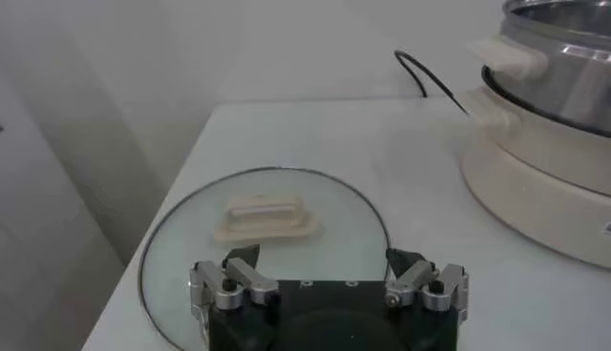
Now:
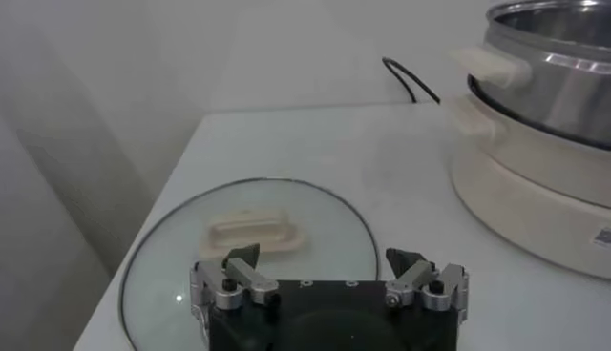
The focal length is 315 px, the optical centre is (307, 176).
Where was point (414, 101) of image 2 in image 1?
[425, 95]
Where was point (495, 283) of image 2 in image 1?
[505, 272]
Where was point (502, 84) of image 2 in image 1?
[517, 75]
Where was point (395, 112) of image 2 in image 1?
[406, 105]
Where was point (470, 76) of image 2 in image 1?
[484, 67]
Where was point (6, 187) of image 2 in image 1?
[26, 172]
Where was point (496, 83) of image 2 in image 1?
[512, 74]
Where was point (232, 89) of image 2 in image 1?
[245, 80]
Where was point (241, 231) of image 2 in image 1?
[256, 216]
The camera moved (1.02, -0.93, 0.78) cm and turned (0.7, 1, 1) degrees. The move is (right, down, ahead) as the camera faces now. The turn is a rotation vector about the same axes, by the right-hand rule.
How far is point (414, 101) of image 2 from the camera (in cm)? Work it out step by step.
In image 1: (425, 95)
Lens distortion: small
Without the rotation = (425, 95) rotated by (-0.7, -1, -1) degrees = (417, 98)
Parallax in x = 417 - 414 = 3 px, too small to triangulate
Estimated depth ≈ 68.5 cm
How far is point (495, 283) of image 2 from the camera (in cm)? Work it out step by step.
In image 1: (505, 272)
Lens distortion: small
Without the rotation = (505, 272) rotated by (-0.7, -1, -1) degrees = (500, 272)
Parallax in y = 272 - 283 = -11 px
Pixels from centre = 272 - 176 = 96 px
Depth = (focal length × move down - pixels from centre × move ahead) / parallax = (315 × (-0.93) - 96 × 0.78) / (-11) = (-292.95 - 74.88) / (-11) = -367.83 / (-11) = 33.4 cm
